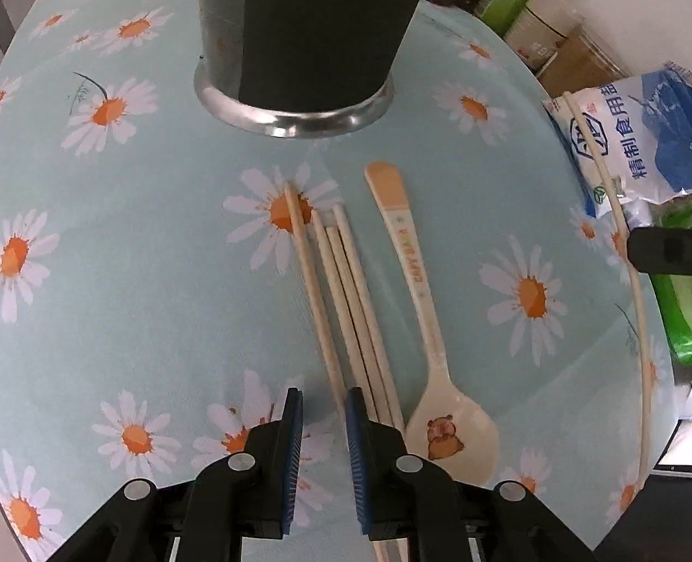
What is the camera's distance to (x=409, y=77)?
0.650 feet

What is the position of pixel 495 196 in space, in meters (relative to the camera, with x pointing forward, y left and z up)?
(0.181, -0.088, 0.051)

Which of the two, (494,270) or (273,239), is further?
(494,270)

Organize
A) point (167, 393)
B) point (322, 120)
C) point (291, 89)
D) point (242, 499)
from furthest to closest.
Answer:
point (322, 120) > point (291, 89) > point (167, 393) > point (242, 499)

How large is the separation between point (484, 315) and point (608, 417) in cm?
12.8

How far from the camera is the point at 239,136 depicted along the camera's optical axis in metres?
0.16

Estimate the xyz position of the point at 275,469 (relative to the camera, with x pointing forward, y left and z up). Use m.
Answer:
(0.073, 0.017, -0.047)

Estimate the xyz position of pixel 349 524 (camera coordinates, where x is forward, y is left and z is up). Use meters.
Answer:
(0.114, -0.003, -0.100)

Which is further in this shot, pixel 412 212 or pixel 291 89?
pixel 412 212

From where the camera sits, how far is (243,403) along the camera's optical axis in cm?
12.0

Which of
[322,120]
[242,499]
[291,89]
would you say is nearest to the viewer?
[242,499]

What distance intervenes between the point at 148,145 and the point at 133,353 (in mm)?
106

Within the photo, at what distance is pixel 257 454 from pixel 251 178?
0.393 feet

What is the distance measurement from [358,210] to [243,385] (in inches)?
3.65

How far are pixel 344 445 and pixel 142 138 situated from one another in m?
0.18

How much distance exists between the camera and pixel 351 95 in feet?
0.51

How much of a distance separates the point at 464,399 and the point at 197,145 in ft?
0.57

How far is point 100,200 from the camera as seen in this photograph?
13.0cm

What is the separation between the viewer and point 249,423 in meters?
0.12

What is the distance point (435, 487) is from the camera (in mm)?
65

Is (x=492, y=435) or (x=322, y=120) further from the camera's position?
(x=322, y=120)

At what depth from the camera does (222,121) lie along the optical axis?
0.16 metres

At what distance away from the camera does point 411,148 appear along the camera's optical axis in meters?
0.18
